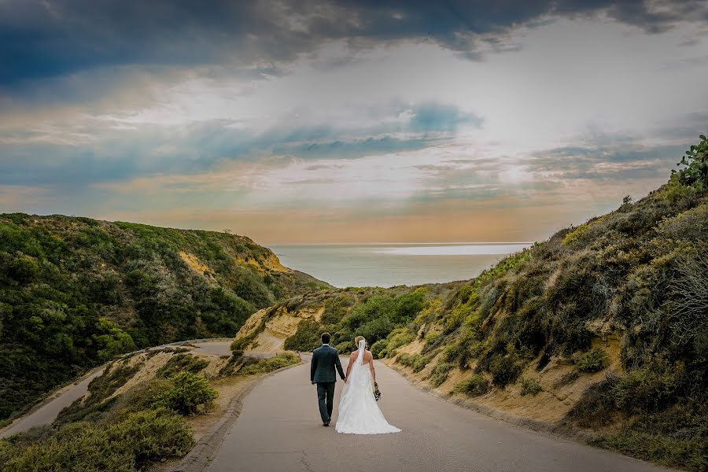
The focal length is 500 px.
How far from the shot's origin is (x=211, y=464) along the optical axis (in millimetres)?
7098

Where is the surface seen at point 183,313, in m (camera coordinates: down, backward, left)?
(12.13, -77.50, 26.66)

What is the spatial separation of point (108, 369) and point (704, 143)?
4843 centimetres

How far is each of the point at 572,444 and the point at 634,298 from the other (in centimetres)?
308

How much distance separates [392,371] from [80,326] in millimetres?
51981

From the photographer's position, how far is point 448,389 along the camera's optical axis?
14.6m

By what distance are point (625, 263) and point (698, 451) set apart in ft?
17.6

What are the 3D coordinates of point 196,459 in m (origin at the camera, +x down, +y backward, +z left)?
(3.25, -7.19, 2.29)

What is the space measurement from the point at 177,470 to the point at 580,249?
11.8m

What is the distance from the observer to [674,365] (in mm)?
7805

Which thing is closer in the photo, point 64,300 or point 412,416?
point 412,416

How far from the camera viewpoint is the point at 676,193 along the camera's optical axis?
42.2ft

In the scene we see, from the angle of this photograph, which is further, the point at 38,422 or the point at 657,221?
the point at 38,422

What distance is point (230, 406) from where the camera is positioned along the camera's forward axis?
12.7 metres

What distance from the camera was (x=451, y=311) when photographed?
22797mm

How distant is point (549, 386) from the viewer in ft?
33.9

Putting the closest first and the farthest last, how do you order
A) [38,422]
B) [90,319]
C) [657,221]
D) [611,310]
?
[611,310] < [657,221] < [38,422] < [90,319]

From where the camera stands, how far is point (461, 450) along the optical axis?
7.61 meters

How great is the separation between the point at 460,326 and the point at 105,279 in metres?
68.9

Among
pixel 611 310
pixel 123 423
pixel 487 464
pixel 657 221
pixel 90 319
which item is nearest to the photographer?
pixel 487 464

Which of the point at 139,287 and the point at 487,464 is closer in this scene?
the point at 487,464

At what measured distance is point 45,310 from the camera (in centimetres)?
5812

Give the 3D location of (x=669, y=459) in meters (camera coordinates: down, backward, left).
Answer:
(2.82, -6.24, -3.98)
